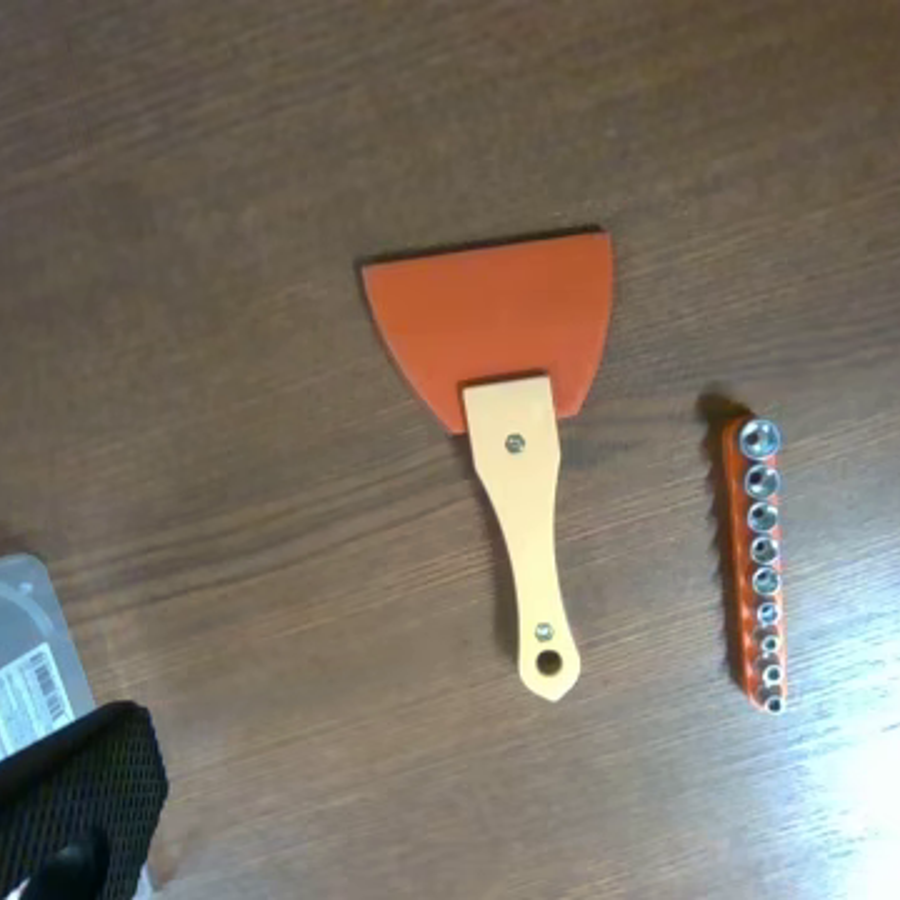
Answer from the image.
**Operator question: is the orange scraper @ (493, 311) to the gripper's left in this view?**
Yes.

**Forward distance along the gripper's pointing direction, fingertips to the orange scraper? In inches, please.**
9.5

